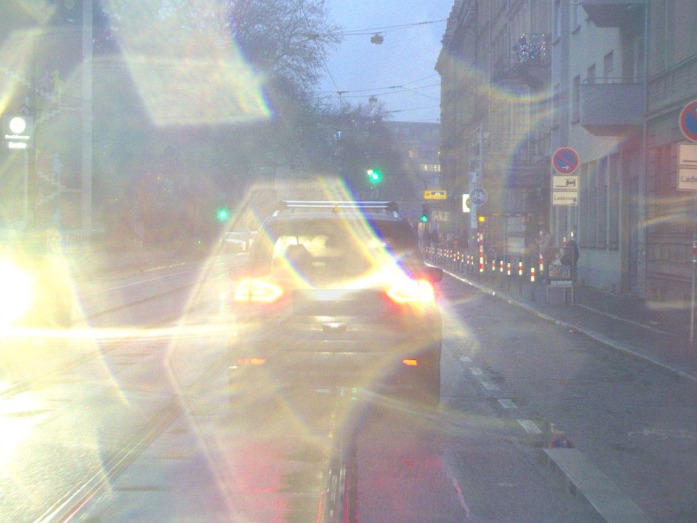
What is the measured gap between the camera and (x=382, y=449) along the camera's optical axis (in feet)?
48.5

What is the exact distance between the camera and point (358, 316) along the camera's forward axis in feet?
48.3

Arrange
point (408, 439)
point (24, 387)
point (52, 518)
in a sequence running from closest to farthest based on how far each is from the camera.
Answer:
point (52, 518) < point (408, 439) < point (24, 387)

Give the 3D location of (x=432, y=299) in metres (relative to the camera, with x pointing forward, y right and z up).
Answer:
(14.93, 0.69, -0.31)

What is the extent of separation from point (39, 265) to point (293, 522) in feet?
23.1

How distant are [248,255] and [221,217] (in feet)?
1.21

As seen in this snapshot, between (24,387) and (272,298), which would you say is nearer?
(272,298)

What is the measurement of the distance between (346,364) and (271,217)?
4.36 feet

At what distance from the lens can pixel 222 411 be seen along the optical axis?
14689 millimetres

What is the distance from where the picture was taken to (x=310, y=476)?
1468cm

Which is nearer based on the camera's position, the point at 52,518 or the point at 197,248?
the point at 52,518

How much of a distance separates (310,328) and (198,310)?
2.97 ft

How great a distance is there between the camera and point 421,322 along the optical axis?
14809 mm

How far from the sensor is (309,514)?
47.8ft

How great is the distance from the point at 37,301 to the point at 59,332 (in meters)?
0.43

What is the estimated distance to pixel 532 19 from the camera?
59.1 ft

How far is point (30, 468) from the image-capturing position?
1171cm

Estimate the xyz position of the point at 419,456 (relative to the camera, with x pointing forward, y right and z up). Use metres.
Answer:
(14.68, 0.57, -1.55)

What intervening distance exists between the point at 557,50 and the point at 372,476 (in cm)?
545

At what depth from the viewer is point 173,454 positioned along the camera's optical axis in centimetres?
1461

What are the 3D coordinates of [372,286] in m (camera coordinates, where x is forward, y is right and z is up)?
(14.76, 0.19, -0.20)

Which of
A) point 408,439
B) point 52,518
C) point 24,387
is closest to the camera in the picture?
point 52,518

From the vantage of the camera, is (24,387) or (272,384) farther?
(24,387)
